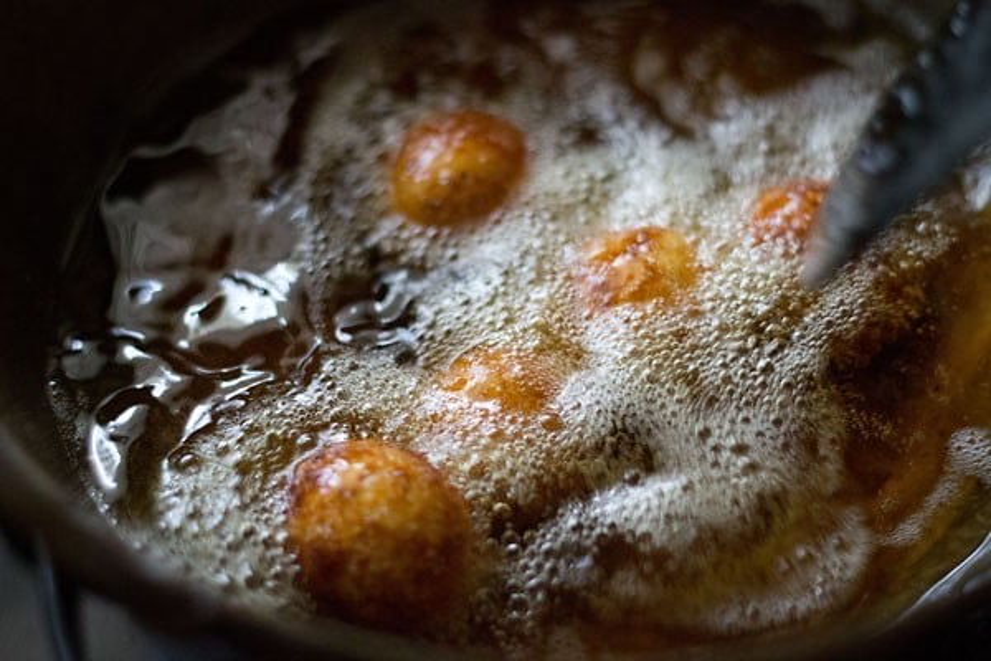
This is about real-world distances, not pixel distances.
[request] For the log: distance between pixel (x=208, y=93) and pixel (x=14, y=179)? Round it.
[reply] 6 cm
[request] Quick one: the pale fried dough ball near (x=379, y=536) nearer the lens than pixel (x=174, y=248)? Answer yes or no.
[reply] Yes.
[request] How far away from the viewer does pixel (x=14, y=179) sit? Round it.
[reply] About 43 cm.
